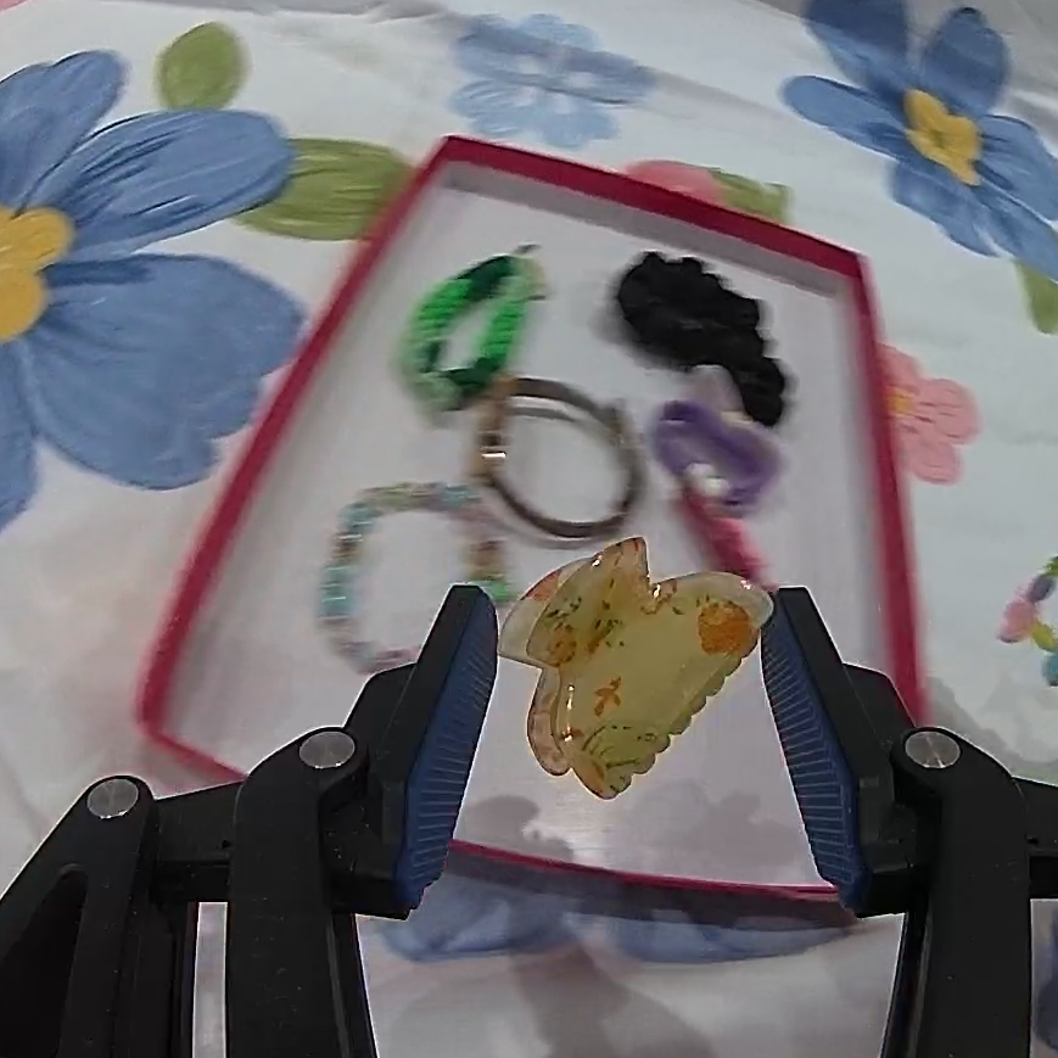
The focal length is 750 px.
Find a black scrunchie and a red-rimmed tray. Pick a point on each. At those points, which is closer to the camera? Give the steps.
Black scrunchie: at (678, 312), depth ≈ 30.5 cm
Red-rimmed tray: at (246, 669), depth ≈ 18.1 cm
Depths: 18.1 < 30.5
Closer: red-rimmed tray
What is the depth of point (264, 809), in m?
0.064
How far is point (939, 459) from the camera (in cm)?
32.3
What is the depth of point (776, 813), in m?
0.199
